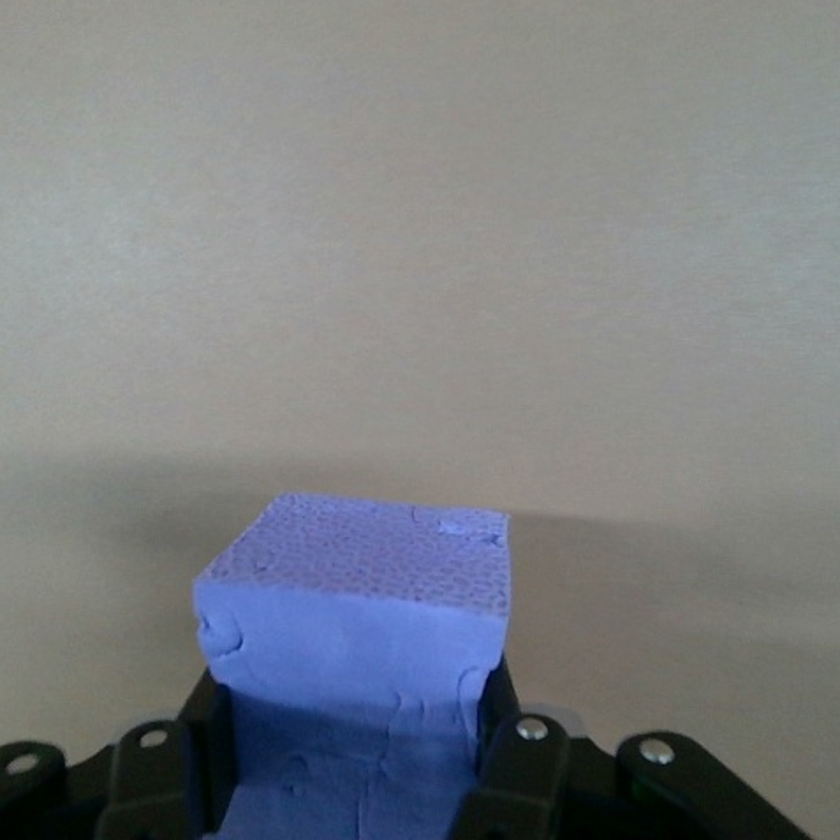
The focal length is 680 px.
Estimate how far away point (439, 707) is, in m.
0.125
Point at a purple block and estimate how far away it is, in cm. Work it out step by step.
Location: (353, 615)
Endpoints: (210, 667), (492, 667)
Size in pixels = 492 - 210 = 282 px
Physical size: about 5.4 cm
Depth = focal length * physical size / size in pixels = 680 * 5.4 / 282 = 13.0 cm
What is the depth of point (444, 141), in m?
0.243
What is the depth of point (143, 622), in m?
0.280
